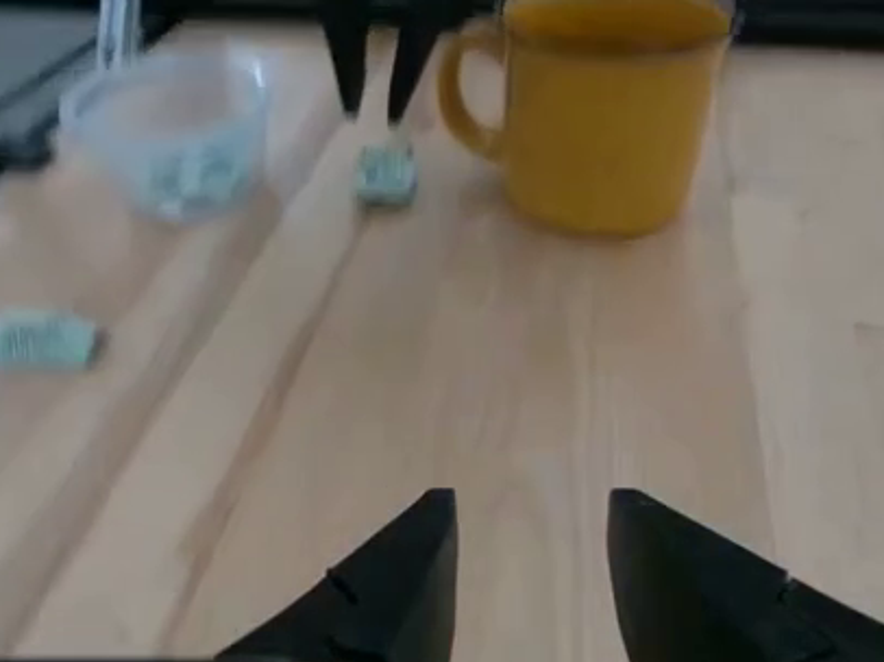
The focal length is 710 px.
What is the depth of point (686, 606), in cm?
7.7
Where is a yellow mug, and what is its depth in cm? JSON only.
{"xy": [610, 62], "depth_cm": 29.0}
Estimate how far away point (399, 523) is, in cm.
9.2
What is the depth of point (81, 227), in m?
0.38
